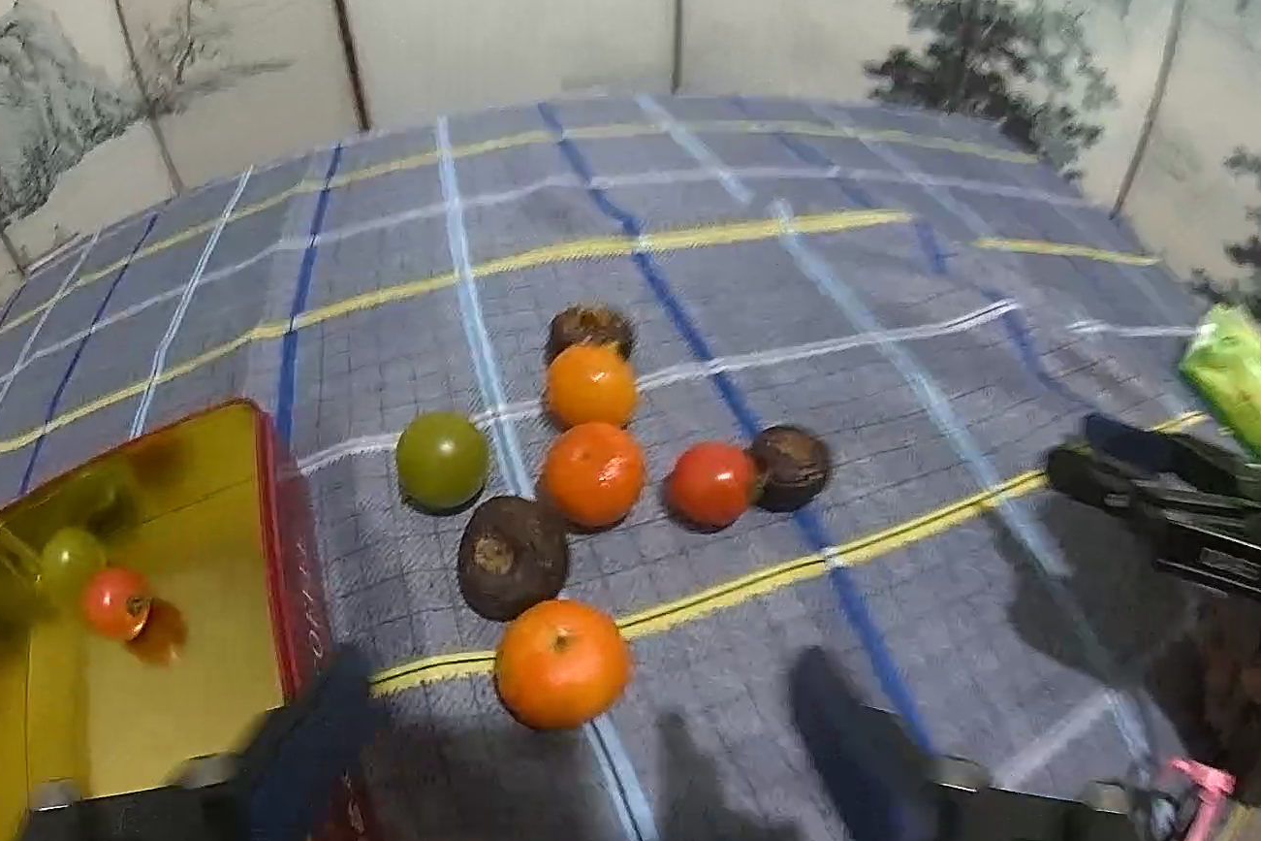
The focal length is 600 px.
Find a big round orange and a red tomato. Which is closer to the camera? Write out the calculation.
Big round orange: pixel (563, 663), depth ≈ 16.5 cm
Red tomato: pixel (709, 488), depth ≈ 20.8 cm
Depths: 16.5 < 20.8
Closer: big round orange
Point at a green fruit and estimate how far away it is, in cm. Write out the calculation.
Position in the image: (444, 457)
Endpoints: (442, 412), (442, 510)
Size in the image = 510 - 412 = 98 px
Physical size ≈ 3.7 cm
Depth = focal length * physical size / size in the image = 600 * 3.7 / 98 = 22.7 cm
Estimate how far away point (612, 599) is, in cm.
20.8
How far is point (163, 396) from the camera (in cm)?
28.6
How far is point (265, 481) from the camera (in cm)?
18.7
